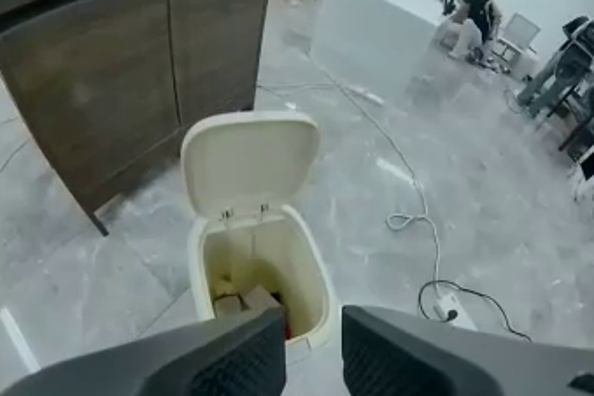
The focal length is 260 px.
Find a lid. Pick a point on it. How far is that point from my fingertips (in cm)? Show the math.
Where the fingertips would meet: pixel (333, 302), depth ≈ 11.0 cm
Lid: pixel (242, 162), depth ≈ 35.4 cm
Ahead = object depth - fingertip depth = 35.4 - 11.0 = 24.4 cm
Right of the fingertips ≈ -10.8 cm
Down from the fingertips ≈ -7.9 cm
Straight-line distance = √(ahead² + right² + down²) = √(24.4² + (-10.8)² + (-7.9)²) = 27.8 cm
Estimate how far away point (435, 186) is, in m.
1.26
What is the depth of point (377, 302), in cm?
82.0
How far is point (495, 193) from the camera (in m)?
1.36
